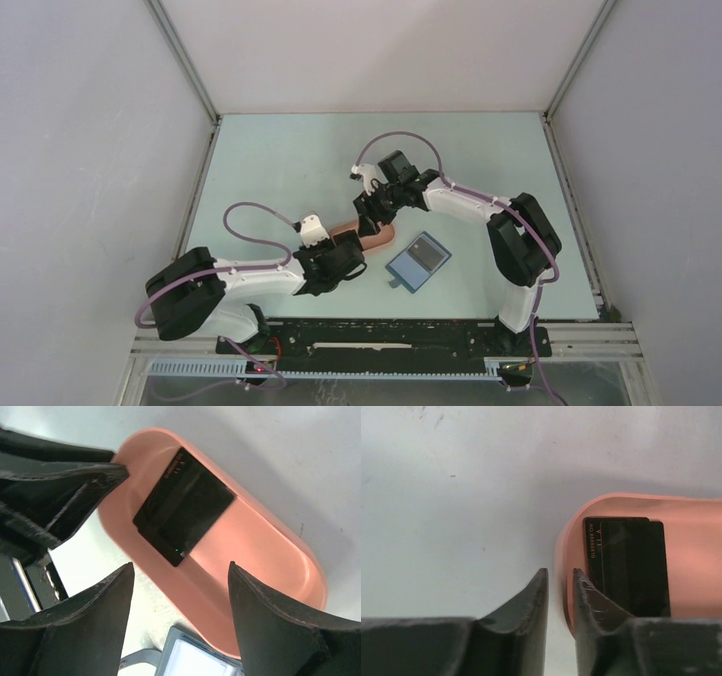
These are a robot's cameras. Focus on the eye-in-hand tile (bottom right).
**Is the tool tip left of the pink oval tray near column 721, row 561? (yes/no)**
Yes.

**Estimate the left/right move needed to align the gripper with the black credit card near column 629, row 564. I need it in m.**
Compared with the fingertips, the black credit card near column 629, row 564 sits off to the side by 0.051 metres to the right.

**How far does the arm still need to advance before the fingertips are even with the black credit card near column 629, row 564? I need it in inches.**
The gripper's remaining advance to be level with the black credit card near column 629, row 564 is 1.0 inches.

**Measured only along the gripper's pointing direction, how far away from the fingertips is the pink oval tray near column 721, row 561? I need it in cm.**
Along where the gripper points, the separation between its tips and the pink oval tray near column 721, row 561 is 4.0 centimetres.

